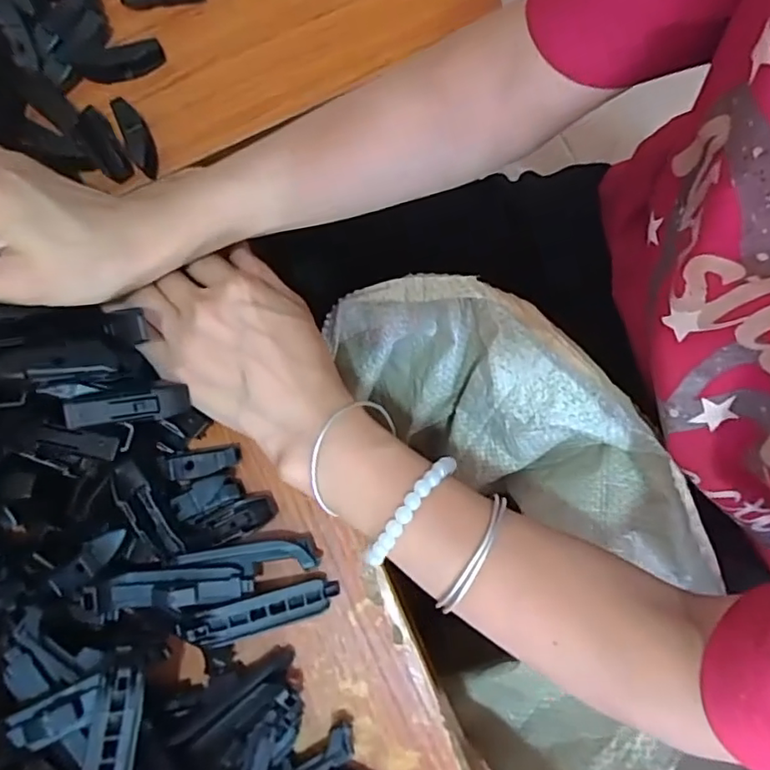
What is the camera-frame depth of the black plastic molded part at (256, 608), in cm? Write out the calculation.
Opposite edges: (180, 637), (339, 590)
Actual size parallel to the image plane ≈ 8.1 cm
Apparent size = sqrt((339 - 180)^2 + (637 - 590)^2) = 166 px
Focal length ≈ 570 px
Distance from the camera = focal length * actual size / apparent size = 570 * 8.1 / 166 = 27.8 cm
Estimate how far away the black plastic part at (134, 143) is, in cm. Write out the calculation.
Opposite edges: (123, 98), (150, 179)
Actual size parallel to the image plane ≈ 5.1 cm
Apparent size = sqrt((150 - 123)^2 + (179 - 98)^2) = 85 px
Distance from the camera = focal length * actual size / apparent size = 570 * 5.1 / 85 = 34.2 cm
